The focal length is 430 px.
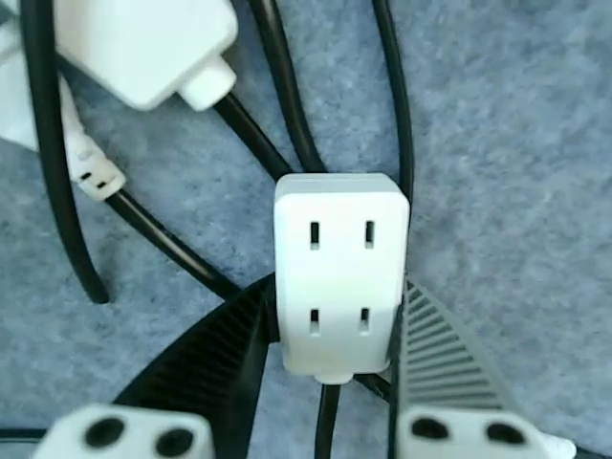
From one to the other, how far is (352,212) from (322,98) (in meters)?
0.027

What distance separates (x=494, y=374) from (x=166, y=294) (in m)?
0.085

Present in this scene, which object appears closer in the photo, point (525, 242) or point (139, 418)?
point (139, 418)

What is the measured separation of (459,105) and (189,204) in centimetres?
6.9

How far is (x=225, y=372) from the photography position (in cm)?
9.2

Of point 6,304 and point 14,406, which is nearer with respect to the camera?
point 6,304

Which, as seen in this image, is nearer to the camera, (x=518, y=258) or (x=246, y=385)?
(x=246, y=385)

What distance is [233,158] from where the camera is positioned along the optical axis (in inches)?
4.06

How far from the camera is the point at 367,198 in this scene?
9.6 cm

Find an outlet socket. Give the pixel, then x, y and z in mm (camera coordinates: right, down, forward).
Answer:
[339, 230], at (8, 0, 99)

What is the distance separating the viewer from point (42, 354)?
0.425 ft

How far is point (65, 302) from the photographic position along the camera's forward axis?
0.396 ft

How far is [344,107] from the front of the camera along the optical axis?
9.9cm

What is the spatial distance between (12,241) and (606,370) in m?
0.190

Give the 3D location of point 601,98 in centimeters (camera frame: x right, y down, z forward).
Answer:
(7.0, -3.1, 10.2)

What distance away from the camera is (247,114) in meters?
0.097

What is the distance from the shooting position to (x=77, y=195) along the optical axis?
10.5 centimetres

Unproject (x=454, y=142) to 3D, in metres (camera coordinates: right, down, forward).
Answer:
(0.036, -0.021, 0.105)
